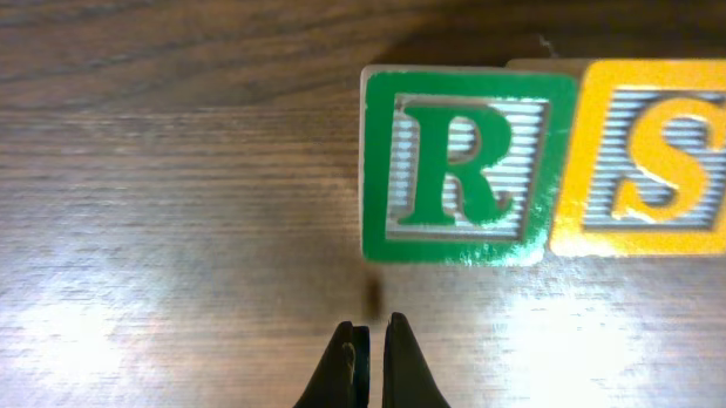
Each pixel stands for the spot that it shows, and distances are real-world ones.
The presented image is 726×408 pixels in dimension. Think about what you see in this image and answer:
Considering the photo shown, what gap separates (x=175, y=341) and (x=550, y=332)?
10.5 cm

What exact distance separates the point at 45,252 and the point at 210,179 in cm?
4.8

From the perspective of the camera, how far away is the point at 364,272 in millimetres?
98

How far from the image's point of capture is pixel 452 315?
103mm

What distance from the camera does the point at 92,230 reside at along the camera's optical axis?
0.09 m

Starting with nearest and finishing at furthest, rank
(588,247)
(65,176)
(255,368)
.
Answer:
(588,247)
(65,176)
(255,368)

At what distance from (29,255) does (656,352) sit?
172mm

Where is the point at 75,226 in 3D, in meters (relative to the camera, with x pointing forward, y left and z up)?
(0.092, 0.070, -0.006)

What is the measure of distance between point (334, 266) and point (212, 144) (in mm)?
41

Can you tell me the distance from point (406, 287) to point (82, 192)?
0.08 m

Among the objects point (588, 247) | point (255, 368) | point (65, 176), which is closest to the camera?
point (588, 247)

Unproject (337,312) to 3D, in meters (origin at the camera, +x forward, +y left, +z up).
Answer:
(0.102, 0.007, -0.029)

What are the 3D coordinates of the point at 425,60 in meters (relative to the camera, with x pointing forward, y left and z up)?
(0.080, -0.013, 0.030)

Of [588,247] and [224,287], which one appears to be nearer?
[588,247]

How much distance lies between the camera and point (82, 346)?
105 millimetres

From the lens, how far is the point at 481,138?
0.06m

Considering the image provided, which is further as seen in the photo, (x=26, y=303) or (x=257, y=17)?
(x=26, y=303)

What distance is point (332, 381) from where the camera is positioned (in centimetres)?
6.5

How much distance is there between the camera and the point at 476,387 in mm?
113

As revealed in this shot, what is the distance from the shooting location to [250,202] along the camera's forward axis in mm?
91

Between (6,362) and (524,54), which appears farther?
(6,362)

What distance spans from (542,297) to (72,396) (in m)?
0.14

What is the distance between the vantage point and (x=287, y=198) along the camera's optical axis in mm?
91
